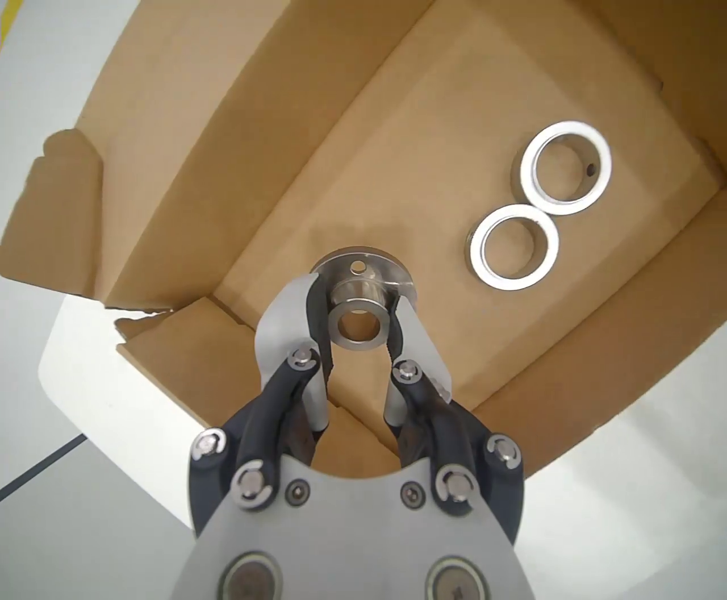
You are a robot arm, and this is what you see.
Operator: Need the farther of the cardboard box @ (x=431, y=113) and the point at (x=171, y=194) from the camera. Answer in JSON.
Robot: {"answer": "cardboard box @ (x=431, y=113)"}
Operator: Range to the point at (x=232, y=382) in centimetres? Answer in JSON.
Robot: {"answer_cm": 17.0}
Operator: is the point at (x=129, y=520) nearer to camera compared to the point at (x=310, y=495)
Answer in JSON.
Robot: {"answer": false}
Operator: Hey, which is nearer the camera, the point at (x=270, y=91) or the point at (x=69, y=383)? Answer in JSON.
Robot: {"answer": "point at (x=270, y=91)"}
